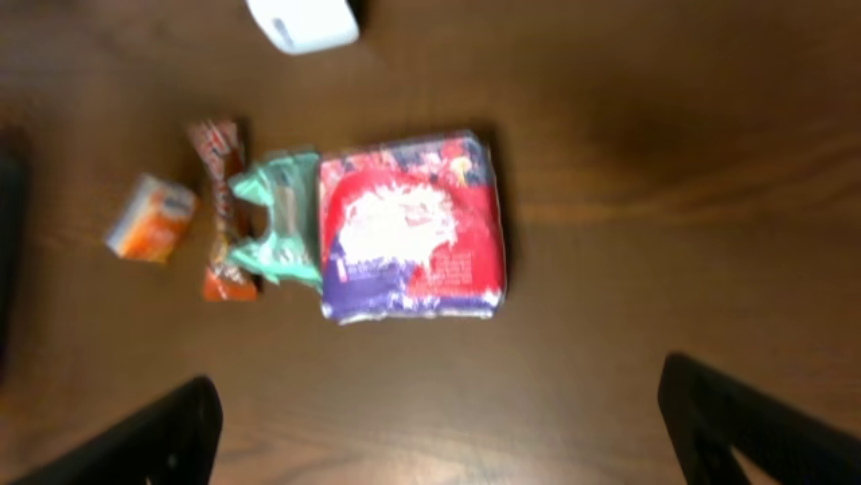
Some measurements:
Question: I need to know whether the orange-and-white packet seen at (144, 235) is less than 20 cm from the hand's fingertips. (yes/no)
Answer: no

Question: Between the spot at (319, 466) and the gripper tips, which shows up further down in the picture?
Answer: the spot at (319, 466)

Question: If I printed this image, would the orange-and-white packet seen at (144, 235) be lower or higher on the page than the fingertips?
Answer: higher

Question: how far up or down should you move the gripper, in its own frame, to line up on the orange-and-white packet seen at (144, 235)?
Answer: 8.5 cm down

